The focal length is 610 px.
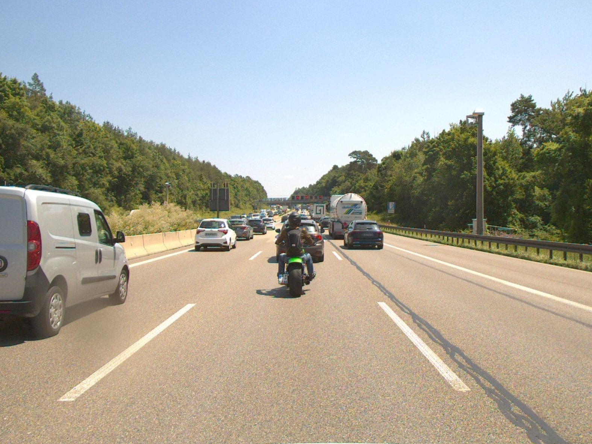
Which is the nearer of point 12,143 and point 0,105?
point 12,143

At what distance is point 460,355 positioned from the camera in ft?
22.5

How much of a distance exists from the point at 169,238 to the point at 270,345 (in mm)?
23336

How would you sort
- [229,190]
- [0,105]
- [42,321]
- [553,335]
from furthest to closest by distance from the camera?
[0,105], [229,190], [553,335], [42,321]

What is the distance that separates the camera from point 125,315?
31.9ft

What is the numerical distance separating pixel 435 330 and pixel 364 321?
44.2 inches

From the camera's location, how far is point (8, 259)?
7.12m

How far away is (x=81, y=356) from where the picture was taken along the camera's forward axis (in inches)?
270

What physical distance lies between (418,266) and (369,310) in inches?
391

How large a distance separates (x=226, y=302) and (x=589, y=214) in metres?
37.3

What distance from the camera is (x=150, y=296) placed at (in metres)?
12.1

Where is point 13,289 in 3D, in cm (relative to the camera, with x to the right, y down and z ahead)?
(-326, 75, 713)

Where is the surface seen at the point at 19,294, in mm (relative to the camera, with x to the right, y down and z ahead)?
(-3192, 800, 7118)

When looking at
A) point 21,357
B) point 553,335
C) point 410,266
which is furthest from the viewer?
point 410,266

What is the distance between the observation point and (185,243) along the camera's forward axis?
33.5 metres

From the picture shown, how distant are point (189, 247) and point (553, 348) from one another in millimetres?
26142

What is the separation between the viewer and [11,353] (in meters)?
7.03

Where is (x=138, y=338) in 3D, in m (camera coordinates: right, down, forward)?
(-2.03, 1.43, 7.86)

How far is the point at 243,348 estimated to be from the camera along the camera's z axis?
23.8 feet

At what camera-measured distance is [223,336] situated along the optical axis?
8025 millimetres

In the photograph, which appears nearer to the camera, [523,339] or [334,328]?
[523,339]

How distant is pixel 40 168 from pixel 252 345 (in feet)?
246

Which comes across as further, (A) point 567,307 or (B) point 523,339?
(A) point 567,307
